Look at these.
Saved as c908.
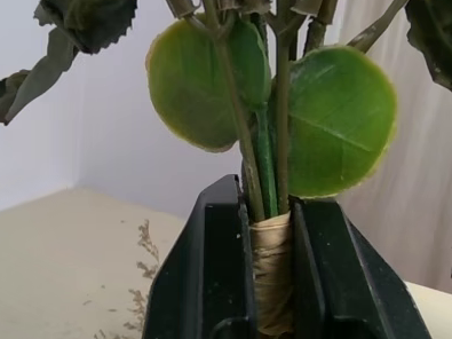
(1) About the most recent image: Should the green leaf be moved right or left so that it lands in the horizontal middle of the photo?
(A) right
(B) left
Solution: (B)
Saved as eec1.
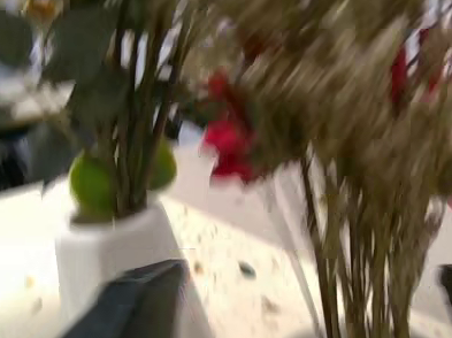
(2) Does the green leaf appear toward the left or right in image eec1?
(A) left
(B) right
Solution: (A)
